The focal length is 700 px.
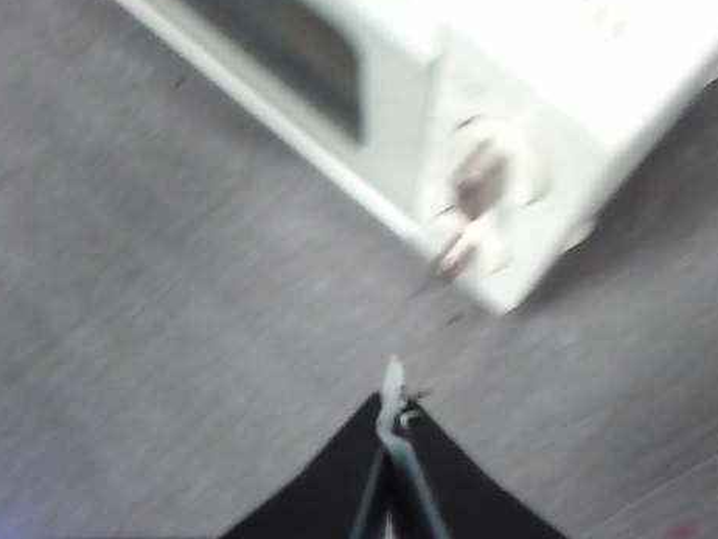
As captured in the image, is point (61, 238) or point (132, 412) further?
point (61, 238)

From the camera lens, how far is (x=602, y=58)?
0.186m

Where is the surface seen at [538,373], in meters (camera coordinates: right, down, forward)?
(0.095, 0.055, 0.368)

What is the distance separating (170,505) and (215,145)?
200 mm

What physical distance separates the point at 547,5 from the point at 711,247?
25.2 cm

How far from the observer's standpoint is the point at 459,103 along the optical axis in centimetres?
22.5

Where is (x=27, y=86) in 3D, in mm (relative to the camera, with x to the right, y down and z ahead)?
(-196, -109, 428)

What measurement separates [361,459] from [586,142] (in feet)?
0.418

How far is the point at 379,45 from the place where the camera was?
0.236m

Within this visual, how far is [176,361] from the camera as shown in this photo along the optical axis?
37.4 centimetres

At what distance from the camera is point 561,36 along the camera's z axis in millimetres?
188

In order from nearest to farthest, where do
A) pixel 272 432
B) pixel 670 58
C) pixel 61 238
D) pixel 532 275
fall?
pixel 670 58, pixel 532 275, pixel 272 432, pixel 61 238

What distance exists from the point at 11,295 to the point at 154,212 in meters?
0.086

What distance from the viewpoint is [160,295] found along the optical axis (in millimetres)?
386

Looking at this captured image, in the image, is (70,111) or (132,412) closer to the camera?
(132,412)

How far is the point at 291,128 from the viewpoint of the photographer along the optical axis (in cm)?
37.4

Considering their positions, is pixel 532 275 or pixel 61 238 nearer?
pixel 532 275

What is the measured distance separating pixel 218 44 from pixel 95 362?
0.579 ft

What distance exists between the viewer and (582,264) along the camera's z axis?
1.266ft

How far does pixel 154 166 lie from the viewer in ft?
1.345

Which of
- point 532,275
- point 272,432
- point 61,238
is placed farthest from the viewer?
point 61,238

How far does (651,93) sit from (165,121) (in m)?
0.305

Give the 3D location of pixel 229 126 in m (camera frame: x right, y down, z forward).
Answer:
(-0.076, -0.084, 0.417)
